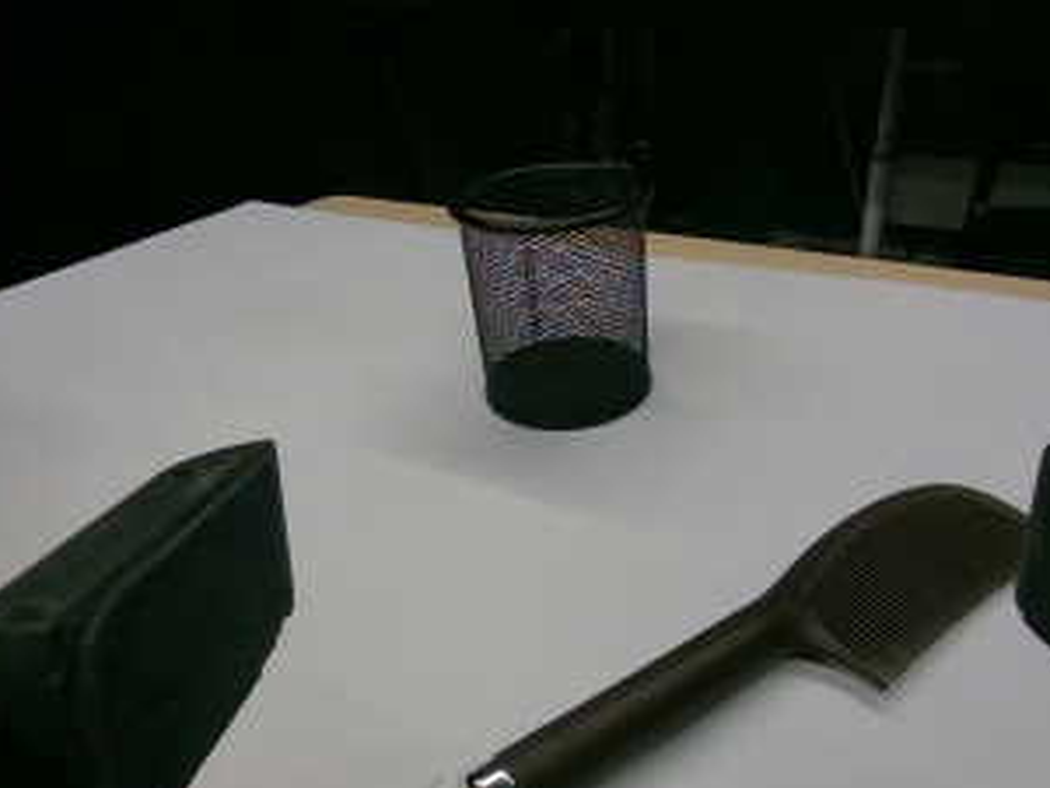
Seen from the camera, is the motion left or right when the hand shifts sideways from where the handle is to where the comb is? Format: JSON
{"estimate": "right"}
First claim: the handle is not nearer the camera than the cup. Second claim: the cup is not nearer the camera than the handle. Which is mistaken, the first claim or the second claim? Format: JSON
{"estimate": "the first claim"}
In the camera's view, should the gripper head left or right to get from the handle to the comb? Format: JSON
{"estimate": "right"}
In a coordinate system for this image where y increases upward, would the handle get a lower y value than the cup? Format: JSON
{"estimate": "yes"}
If a flash went off at the camera, which object would its light reach last, the cup or the handle? Format: JSON
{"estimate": "the cup"}
